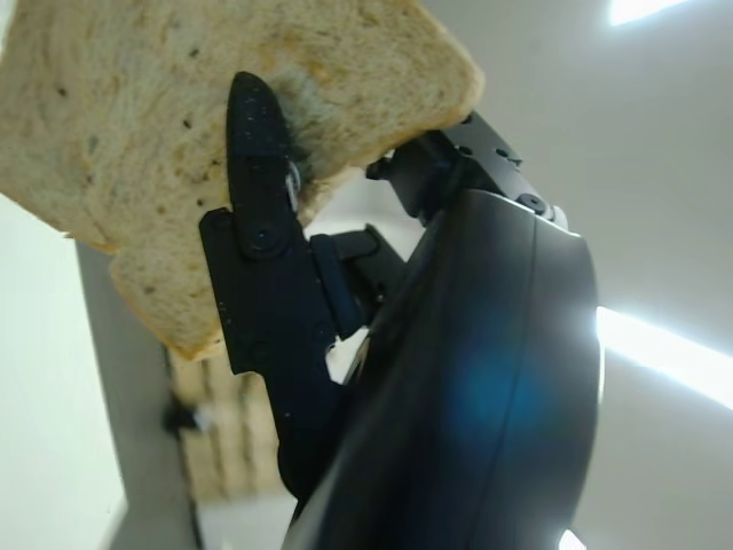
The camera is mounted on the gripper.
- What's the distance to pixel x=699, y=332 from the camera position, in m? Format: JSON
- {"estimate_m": 1.682}
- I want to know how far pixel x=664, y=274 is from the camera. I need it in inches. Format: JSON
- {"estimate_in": 69.1}
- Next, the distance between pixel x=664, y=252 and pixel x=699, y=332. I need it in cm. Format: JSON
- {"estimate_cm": 42.7}
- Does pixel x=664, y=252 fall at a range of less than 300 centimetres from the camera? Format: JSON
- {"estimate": true}
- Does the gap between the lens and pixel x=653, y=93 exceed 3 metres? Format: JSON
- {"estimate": false}
